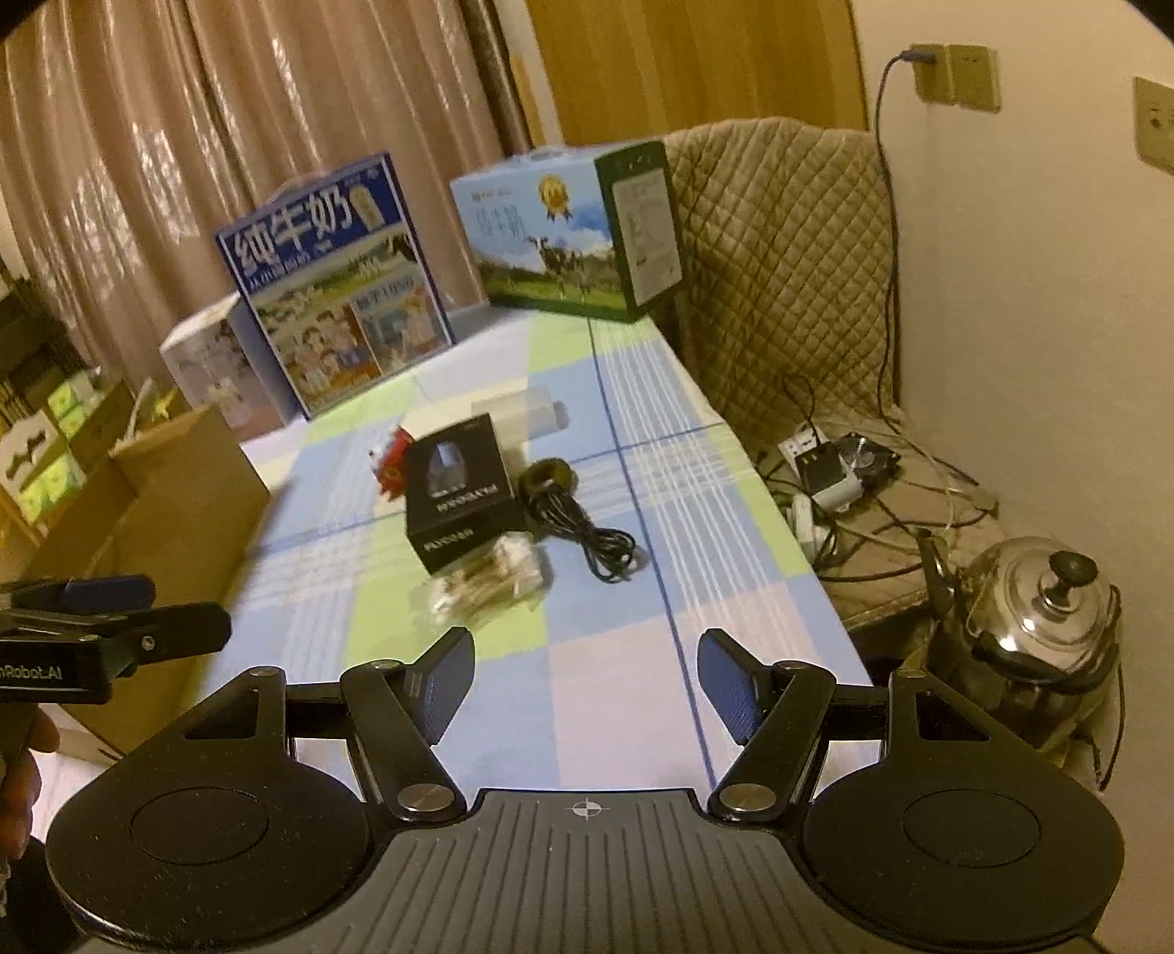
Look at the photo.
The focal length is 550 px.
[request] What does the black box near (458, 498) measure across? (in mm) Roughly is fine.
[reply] 80 millimetres
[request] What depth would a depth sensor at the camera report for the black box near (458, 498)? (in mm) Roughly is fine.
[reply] 378 millimetres
